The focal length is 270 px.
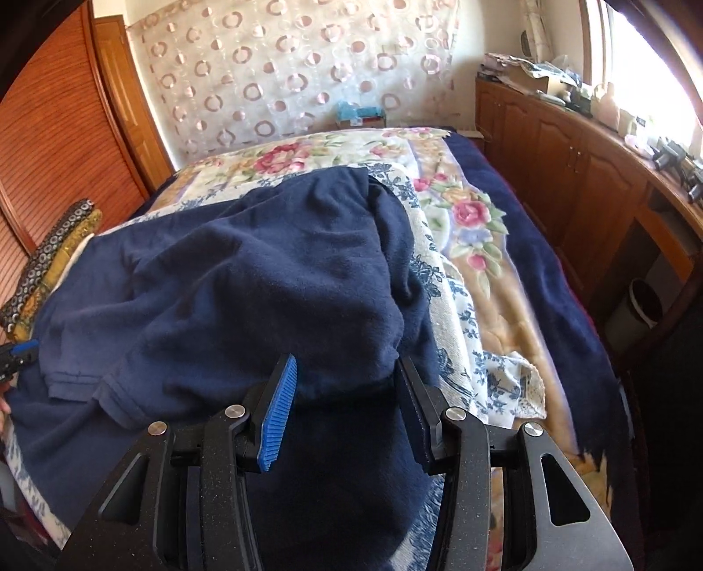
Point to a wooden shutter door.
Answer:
(57, 145)

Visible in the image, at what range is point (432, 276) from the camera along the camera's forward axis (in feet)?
0.545

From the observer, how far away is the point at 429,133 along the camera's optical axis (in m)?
1.051

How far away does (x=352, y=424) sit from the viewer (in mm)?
109

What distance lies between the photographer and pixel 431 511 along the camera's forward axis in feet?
0.277

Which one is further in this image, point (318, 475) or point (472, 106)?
point (472, 106)

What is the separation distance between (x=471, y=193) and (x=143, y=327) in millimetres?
797

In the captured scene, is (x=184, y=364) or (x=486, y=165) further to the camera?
(x=486, y=165)

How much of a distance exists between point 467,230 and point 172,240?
58.8 centimetres

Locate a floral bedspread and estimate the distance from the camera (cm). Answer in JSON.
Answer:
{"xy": [475, 229], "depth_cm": 58.2}

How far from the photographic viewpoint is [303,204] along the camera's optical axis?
0.643 ft

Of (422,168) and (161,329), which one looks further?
(422,168)

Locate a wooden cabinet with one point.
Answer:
(585, 185)

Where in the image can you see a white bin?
(637, 308)

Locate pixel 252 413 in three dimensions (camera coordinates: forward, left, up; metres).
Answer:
(0.076, 0.029, -0.038)

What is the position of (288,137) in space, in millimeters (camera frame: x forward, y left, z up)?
(1743, 408, 1130)

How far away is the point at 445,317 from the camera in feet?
0.480

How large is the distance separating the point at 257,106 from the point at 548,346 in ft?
6.812

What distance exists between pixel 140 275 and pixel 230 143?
6.684ft

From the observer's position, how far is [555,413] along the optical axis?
0.281 meters

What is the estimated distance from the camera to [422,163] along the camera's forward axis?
84.3cm
